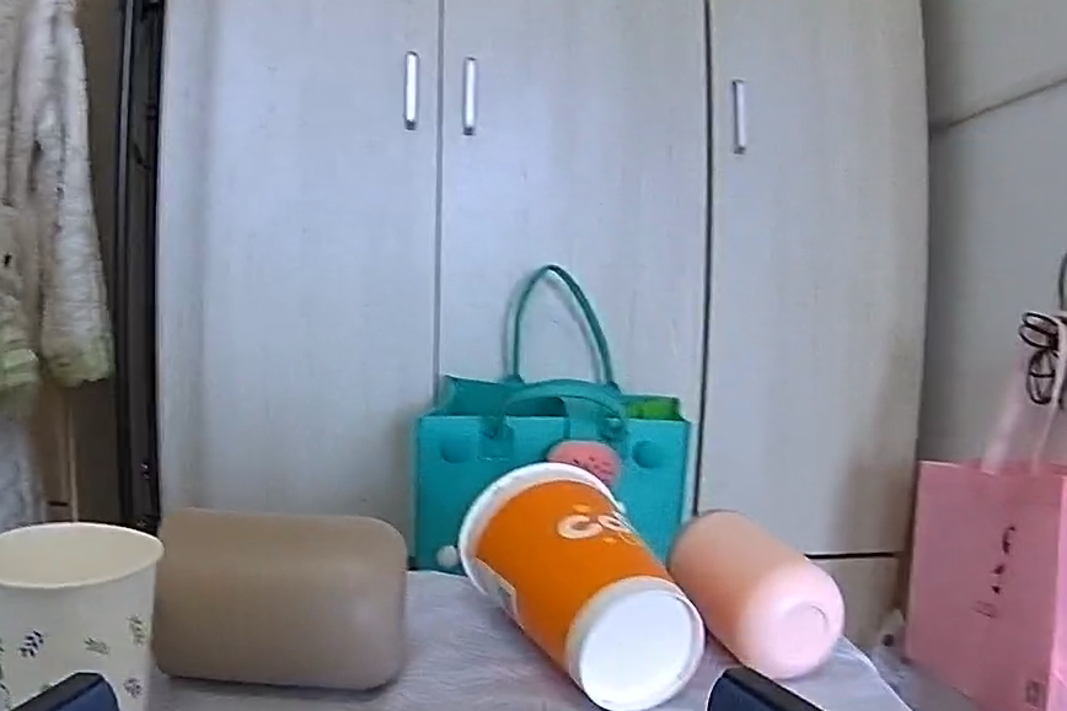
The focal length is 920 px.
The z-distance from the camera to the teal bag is 93.8 cm.
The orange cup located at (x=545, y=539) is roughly 6.7 cm across.
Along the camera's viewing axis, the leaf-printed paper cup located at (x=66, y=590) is 27.8 cm out.
